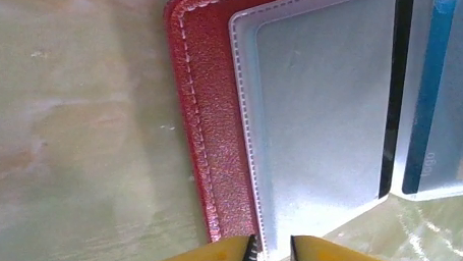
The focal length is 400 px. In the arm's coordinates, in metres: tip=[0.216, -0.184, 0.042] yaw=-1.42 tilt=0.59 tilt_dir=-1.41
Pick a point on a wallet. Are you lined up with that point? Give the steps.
Wallet: pixel (298, 151)
Spot straight below the gripper: (222, 172)
Offset right in the picture ≈ 0.023 m
Offset up in the picture ≈ 0.001 m
Picture right, in the arm's axes = (cos(yaw), sin(yaw)) = (cos(-1.42), sin(-1.42)) = (0.150, -0.989)
Picture up, in the arm's axes = (-sin(yaw), cos(yaw)) = (0.989, 0.150)
Move = offset right × picture right + offset up × picture up = 0.023 × (0.150, -0.989) + 0.001 × (0.989, 0.150) = (0.004, -0.023) m
Goal = tip + move = (0.216, -0.184) + (0.004, -0.023) = (0.220, -0.207) m
Length of the move = √(0.004² + (-0.023)²) = 0.023 m
Lined up (within 0.02 m)? 0.023 ≥ 0.02, so no
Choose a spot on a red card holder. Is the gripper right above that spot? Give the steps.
Red card holder: pixel (196, 15)
Spot straight below the gripper: (222, 172)
Offset right in the picture ≈ -0.003 m
Offset up in the picture ≈ 0.046 m
Picture right, in the arm's axes = (cos(yaw), sin(yaw)) = (cos(-1.42), sin(-1.42)) = (0.150, -0.989)
Picture up, in the arm's axes = (-sin(yaw), cos(yaw)) = (0.989, 0.150)
Move = offset right × picture right + offset up × picture up = -0.003 × (0.150, -0.989) + 0.046 × (0.989, 0.150) = (0.045, 0.010) m
Goal = tip + move = (0.216, -0.184) + (0.045, 0.010) = (0.261, -0.174) m
Length of the move = √(0.045² + 0.010²) = 0.046 m
Lined up (within 0.02 m)? 0.046 ≥ 0.02, so no
